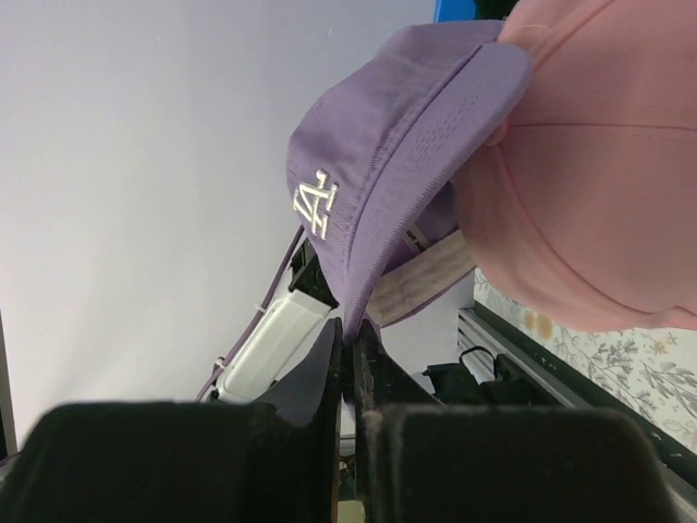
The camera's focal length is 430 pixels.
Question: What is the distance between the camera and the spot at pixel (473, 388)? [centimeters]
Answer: Looking through the camera, the spot at pixel (473, 388) is about 58 cm away.

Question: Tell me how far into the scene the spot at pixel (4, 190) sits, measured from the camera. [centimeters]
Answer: The depth at the spot at pixel (4, 190) is 79 cm.

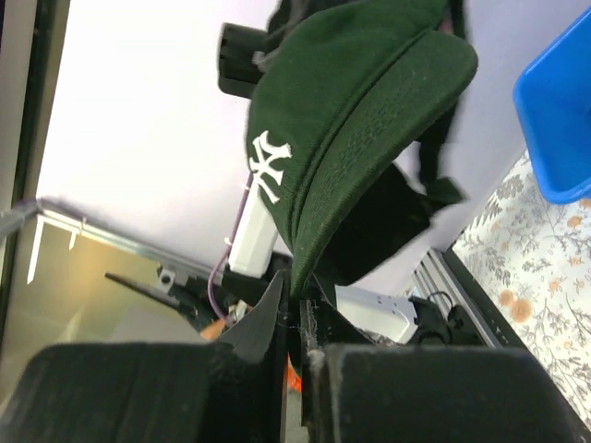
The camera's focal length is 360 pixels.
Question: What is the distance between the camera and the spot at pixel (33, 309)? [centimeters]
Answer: Looking through the camera, the spot at pixel (33, 309) is about 293 cm away.

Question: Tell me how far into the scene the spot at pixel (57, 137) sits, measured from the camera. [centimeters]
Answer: The depth at the spot at pixel (57, 137) is 80 cm.

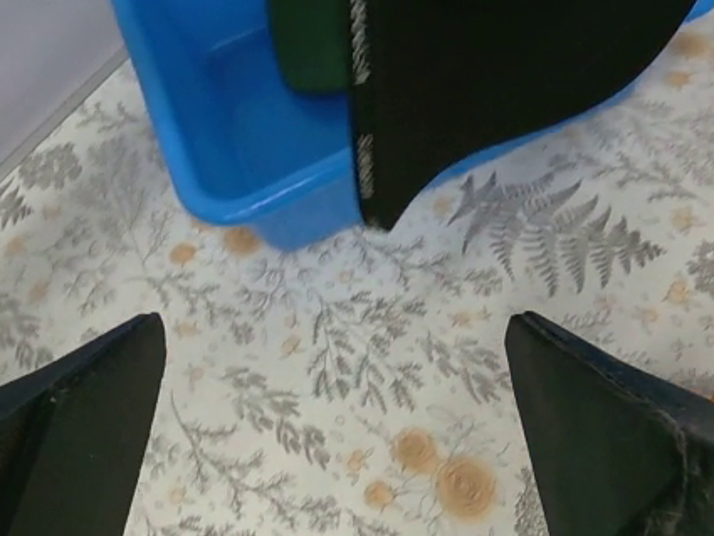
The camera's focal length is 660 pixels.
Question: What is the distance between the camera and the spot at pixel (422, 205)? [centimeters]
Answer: Looking through the camera, the spot at pixel (422, 205) is about 53 cm away.

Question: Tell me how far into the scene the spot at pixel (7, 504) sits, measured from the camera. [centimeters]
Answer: The depth at the spot at pixel (7, 504) is 8 cm.

